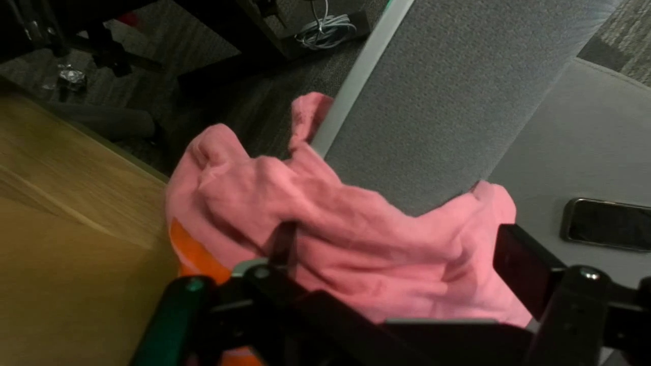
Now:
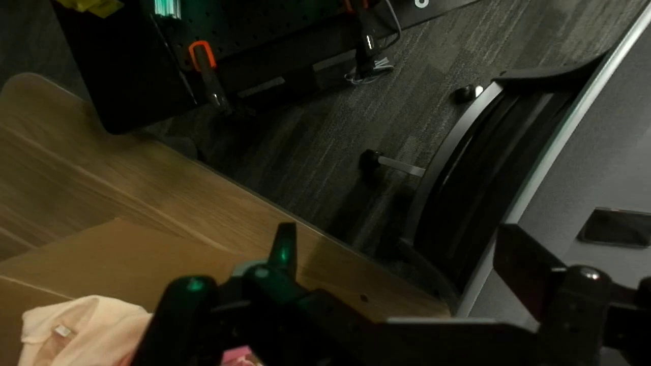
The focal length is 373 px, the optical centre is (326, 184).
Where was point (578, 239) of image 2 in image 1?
[559, 236]
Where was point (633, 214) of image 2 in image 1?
[634, 209]
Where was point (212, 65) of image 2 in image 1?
out of view
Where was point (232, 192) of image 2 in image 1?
[111, 162]
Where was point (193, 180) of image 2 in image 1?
[65, 145]
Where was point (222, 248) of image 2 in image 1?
[101, 230]
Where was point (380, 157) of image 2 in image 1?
hidden
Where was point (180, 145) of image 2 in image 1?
[129, 117]
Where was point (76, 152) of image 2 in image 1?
out of view
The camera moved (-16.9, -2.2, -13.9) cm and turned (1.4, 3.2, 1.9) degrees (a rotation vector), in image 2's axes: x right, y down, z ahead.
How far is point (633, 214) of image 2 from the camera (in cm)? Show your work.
Same point in image 1: (634, 209)
Lens distortion: small
Corrected for the turn = (634, 209) rotated by (-1.4, -3.2, -1.9) degrees = (602, 207)
Shift in x = 602 - 633 = -31 px
Pixels from centre = 602 - 326 = 276 px
Depth = (focal length × move right - pixels from centre × move ahead) / shift = (373 × (-16.9) - 276 × (-13.9)) / (-31) = (-6303.7 - (-3836.4)) / (-31) = -2467.3 / (-31) = 79.6 cm
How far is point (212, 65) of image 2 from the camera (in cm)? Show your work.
Same point in image 1: out of view, so can't triangulate
Depth by eye ≈ 52.3 cm
